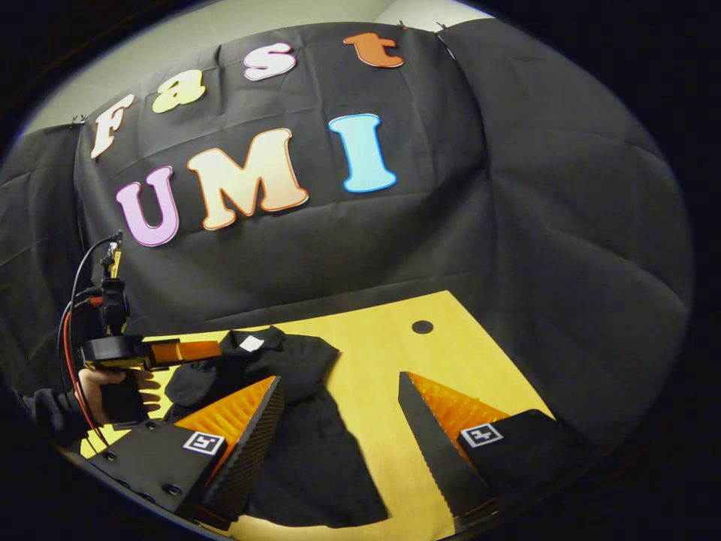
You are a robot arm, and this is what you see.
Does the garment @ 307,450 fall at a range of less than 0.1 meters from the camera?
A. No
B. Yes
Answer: A. No
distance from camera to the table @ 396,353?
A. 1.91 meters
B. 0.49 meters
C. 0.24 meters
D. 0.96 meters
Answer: B. 0.49 meters
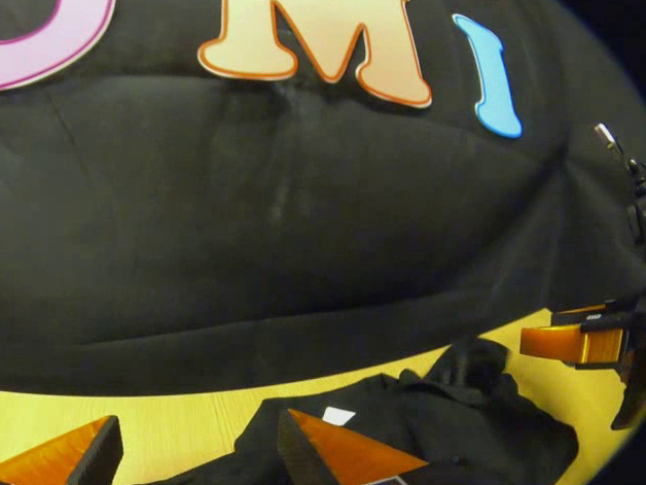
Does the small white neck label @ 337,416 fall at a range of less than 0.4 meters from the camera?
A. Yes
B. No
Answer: A. Yes
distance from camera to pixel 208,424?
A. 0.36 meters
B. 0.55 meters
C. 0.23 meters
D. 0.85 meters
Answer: C. 0.23 meters
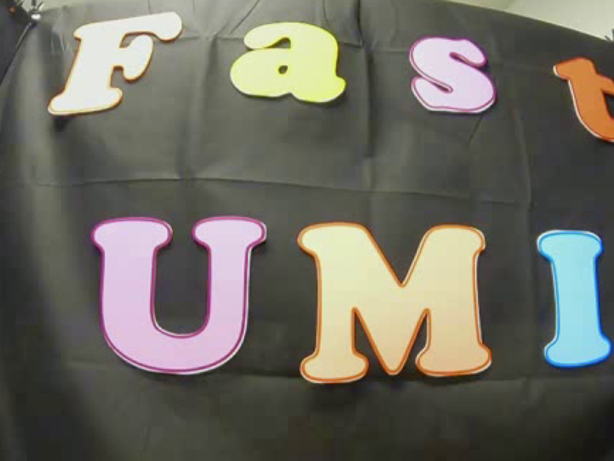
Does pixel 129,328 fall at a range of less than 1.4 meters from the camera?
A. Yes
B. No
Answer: A. Yes
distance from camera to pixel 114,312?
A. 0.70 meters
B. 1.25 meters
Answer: A. 0.70 meters
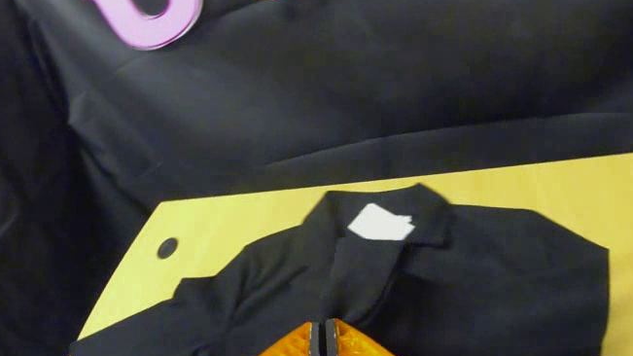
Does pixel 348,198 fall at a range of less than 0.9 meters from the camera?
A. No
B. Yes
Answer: B. Yes
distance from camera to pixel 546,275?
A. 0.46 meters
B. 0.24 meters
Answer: B. 0.24 meters
